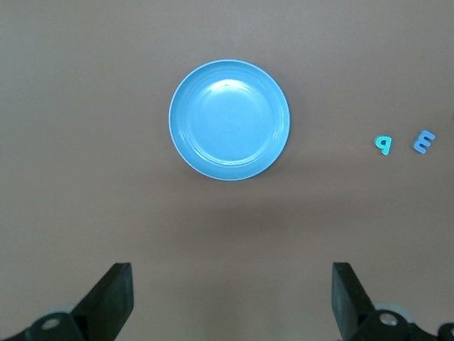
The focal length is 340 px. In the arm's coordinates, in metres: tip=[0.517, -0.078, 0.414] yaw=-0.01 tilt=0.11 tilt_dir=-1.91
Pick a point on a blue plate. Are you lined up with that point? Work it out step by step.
Blue plate: pixel (230, 121)
Where the gripper would land: (257, 131)
Error right in the image ≈ -0.044 m
Error up in the image ≈ 0.018 m
Image right, in the arm's axes = (cos(yaw), sin(yaw)) = (cos(-0.01), sin(-0.01)) = (1.000, -0.010)
Image up, in the arm's axes = (-sin(yaw), cos(yaw)) = (0.010, 1.000)
Move = error right × image right + error up × image up = -0.044 × (1.000, -0.010) + 0.018 × (0.010, 1.000) = (-0.044, 0.018) m
Goal = tip + move = (0.517, -0.078) + (-0.044, 0.018) = (0.473, -0.060) m
Distance to move = √((-0.044)² + 0.018²) = 0.048 m
Lined up (within 0.02 m)? 0.048 ≥ 0.02, so no
